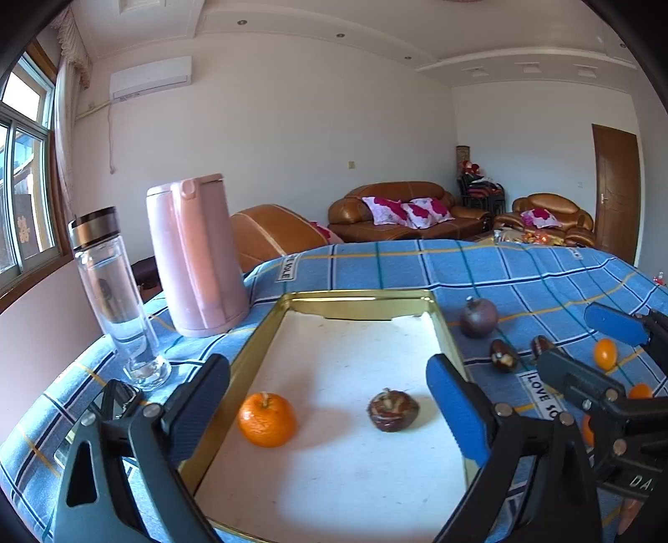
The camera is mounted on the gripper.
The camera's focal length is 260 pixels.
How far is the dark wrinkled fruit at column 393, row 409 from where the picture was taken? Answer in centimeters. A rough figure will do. 18 centimeters
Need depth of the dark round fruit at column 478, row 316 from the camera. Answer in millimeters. 263 millimeters
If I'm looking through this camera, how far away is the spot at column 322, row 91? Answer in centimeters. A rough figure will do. 228 centimeters
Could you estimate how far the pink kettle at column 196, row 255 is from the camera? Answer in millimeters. 259 millimeters
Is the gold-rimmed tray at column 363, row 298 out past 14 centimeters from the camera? Yes
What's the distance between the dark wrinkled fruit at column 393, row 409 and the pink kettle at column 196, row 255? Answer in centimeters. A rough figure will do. 25 centimeters
